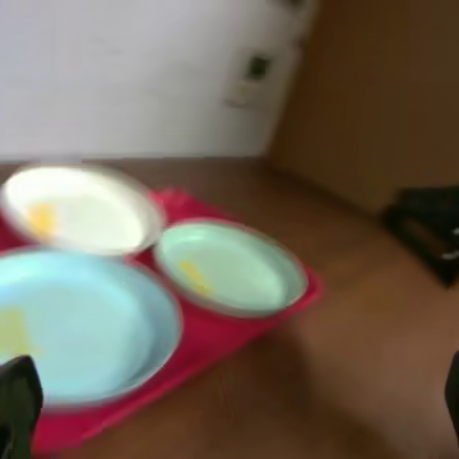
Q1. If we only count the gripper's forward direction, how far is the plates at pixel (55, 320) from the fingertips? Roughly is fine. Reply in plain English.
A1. The approach-axis offset between the TCP and the plates at pixel (55, 320) is 21cm.

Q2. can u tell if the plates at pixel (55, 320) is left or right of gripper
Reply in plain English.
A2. With the gripper as reference, the plates at pixel (55, 320) sits to the left.

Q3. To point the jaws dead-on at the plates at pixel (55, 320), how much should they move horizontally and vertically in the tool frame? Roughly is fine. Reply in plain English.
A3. Aligning the claw with the plates at pixel (55, 320) in the gripper frame takes 16cm left and 15cm down.

